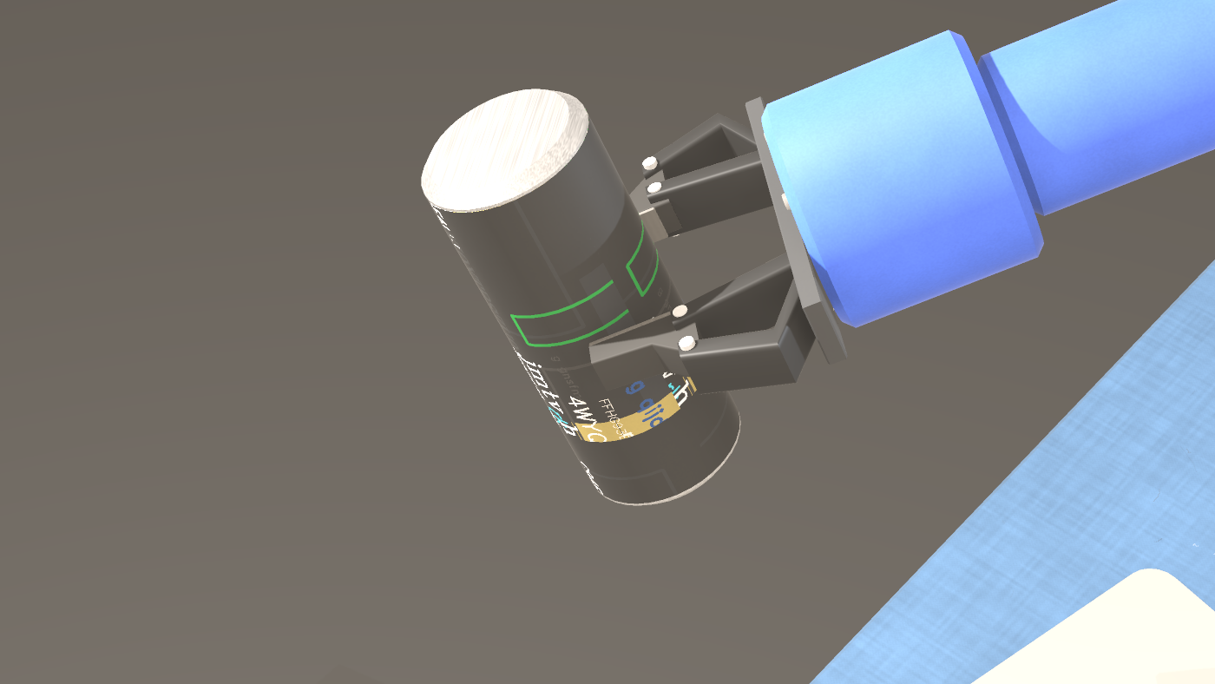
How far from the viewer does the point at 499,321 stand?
654 mm

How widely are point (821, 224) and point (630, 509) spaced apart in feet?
4.054

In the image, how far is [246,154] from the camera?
2170 millimetres

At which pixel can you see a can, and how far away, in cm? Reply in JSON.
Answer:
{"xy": [574, 288], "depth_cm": 63.0}

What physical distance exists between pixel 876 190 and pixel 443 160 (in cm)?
12.5

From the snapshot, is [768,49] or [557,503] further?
[768,49]

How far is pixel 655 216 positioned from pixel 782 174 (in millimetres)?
68

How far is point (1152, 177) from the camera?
211.1 centimetres

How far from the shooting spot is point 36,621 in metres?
1.775

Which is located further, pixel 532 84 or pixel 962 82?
pixel 532 84

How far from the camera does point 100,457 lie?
1.897 metres

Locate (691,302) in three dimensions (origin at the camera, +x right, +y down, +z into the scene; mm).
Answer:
(24, -12, 631)

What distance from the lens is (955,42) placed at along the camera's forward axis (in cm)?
62.7

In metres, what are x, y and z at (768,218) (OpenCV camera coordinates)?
(0.155, -0.119, 2.085)

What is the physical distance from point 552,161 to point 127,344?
144.7 centimetres

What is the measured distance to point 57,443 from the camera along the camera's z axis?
75.16 inches

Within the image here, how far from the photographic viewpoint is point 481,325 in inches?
78.60

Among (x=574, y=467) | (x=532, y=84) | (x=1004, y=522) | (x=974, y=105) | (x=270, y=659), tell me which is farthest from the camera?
(x=532, y=84)
